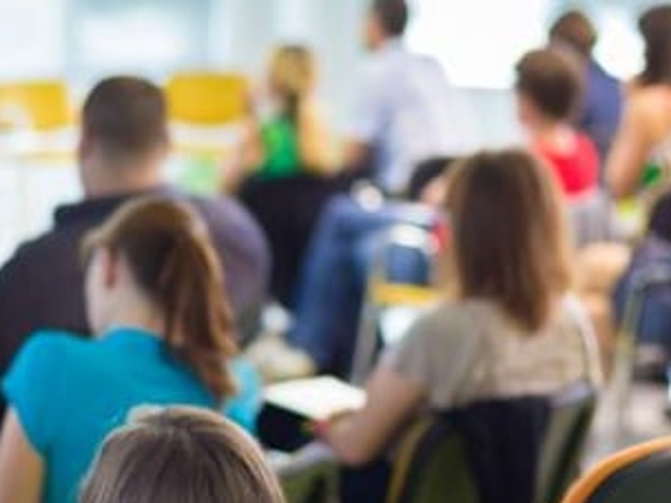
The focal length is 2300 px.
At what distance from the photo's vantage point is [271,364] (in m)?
8.06

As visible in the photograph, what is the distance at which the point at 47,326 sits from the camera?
4890mm

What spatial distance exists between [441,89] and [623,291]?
81.5 inches

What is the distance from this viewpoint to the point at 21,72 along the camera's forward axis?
1153cm

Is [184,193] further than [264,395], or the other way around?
[184,193]

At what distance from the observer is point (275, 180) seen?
7702mm

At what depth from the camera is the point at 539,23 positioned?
1162 cm

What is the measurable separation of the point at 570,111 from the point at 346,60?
5.21 metres

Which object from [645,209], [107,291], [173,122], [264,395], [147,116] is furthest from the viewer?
[173,122]

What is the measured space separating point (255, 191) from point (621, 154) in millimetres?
1241

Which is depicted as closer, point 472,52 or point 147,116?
point 147,116

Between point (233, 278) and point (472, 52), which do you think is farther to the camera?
point (472, 52)

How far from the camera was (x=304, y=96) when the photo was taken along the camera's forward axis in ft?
25.1

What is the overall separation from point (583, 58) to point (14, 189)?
3888mm

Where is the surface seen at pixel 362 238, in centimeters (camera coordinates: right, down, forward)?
(9, -4, 756)

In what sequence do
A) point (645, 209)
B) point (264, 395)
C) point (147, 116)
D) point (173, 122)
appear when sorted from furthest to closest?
1. point (173, 122)
2. point (645, 209)
3. point (147, 116)
4. point (264, 395)

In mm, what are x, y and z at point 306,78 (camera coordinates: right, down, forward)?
(-96, -578, 7702)

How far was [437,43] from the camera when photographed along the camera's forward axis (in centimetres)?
1217

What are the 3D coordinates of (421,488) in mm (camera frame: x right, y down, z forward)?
(157, 431, 4213)

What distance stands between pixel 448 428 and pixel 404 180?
432 cm

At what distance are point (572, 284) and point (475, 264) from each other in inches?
10.4

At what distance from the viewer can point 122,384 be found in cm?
361

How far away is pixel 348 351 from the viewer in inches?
309
